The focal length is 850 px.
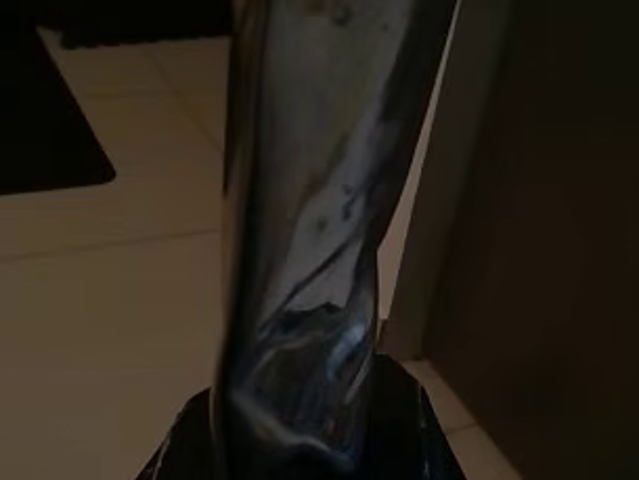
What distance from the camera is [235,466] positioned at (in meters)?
0.068

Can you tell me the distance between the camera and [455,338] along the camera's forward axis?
1.062 meters

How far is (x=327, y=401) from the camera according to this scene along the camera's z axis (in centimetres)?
6.7

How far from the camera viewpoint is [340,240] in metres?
0.063

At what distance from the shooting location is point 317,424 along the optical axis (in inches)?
2.65

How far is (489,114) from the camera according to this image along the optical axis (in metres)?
0.939

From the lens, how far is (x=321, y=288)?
6.4 cm

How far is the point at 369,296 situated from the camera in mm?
67

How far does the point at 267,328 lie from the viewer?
0.209 feet
